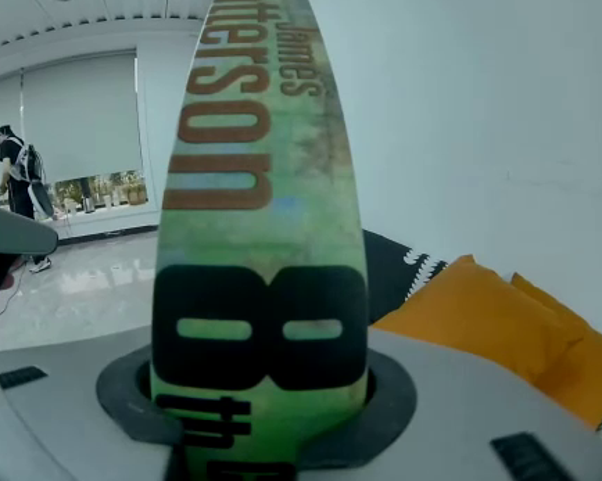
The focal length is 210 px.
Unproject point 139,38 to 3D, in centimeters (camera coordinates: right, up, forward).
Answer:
(-197.0, 261.7, 142.4)

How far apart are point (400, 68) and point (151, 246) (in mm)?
2726

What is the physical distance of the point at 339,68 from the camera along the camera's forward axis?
81.2 centimetres

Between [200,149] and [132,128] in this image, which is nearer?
[200,149]

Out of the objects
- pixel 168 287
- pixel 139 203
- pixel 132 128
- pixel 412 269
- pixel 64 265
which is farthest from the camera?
pixel 139 203

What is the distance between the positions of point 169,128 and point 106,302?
2215mm

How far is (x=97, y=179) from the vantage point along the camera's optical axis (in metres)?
1.904

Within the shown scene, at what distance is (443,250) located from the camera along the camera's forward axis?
0.672m

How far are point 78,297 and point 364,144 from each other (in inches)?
92.56

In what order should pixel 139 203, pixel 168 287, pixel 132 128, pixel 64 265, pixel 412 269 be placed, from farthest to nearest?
pixel 139 203 → pixel 132 128 → pixel 64 265 → pixel 412 269 → pixel 168 287

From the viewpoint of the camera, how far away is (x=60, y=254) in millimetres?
1645

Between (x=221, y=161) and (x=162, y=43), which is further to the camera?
(x=162, y=43)

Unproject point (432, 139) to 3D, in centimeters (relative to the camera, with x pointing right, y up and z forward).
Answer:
(44.8, 31.4, 61.8)

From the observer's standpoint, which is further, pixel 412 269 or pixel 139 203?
pixel 139 203

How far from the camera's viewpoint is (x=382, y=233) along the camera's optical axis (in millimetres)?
860

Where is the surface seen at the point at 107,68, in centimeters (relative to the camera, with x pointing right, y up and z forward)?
(-244.1, 222.9, 142.8)

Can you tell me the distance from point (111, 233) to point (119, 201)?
48.7 cm

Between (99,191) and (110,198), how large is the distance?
0.190 m

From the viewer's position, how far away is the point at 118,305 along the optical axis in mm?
1209

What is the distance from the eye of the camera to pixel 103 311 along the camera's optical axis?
3.677 ft

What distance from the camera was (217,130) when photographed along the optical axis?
0.188 ft

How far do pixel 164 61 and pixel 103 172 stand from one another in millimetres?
1749

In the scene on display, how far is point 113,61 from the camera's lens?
1430mm
